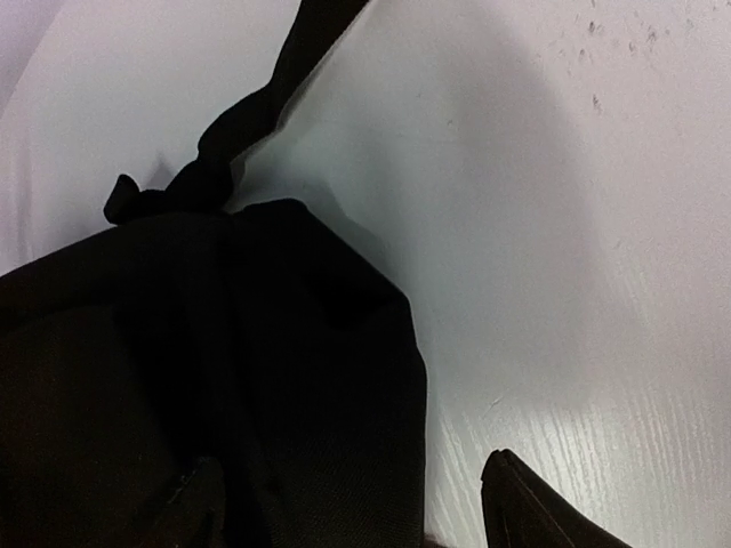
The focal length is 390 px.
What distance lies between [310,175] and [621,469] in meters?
0.19

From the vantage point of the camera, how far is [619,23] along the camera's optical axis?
0.361 feet

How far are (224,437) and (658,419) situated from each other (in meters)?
0.18

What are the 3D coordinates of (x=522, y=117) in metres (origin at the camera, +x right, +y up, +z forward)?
(0.063, 0.060, 0.133)

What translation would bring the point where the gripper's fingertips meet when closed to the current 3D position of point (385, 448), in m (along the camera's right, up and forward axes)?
(0.009, -0.018, 0.054)

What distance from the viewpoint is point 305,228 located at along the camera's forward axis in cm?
16.5

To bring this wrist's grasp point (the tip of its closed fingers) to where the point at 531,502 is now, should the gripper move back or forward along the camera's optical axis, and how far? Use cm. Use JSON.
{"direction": "back", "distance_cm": 2.9}

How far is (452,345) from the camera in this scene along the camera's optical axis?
0.15m

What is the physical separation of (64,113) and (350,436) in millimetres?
392

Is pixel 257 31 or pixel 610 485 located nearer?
pixel 610 485

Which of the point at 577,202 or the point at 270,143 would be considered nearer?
the point at 577,202

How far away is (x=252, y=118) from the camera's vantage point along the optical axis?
0.569 ft

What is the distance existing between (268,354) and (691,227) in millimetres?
173

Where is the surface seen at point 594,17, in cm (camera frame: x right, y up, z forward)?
(9.5, 10.3, 11.4)

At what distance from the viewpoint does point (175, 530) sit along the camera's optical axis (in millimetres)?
67

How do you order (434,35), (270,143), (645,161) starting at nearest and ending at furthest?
(645,161)
(434,35)
(270,143)

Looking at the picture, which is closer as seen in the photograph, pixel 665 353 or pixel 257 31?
pixel 665 353

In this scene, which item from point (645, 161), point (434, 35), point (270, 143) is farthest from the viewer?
point (270, 143)

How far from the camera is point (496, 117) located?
0.450ft

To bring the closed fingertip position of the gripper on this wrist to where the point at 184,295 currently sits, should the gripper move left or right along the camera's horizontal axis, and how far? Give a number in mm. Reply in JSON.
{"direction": "left", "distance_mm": 77}

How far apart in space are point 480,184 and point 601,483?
0.441 feet

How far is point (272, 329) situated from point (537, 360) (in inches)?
4.18

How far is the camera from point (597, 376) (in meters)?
0.13

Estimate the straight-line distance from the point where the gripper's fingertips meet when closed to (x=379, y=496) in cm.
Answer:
6.3

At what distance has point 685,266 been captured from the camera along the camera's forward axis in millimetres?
110

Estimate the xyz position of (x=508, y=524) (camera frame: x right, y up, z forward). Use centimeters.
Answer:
(3.6, -6.0, 7.7)

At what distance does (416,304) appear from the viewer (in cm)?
15.7
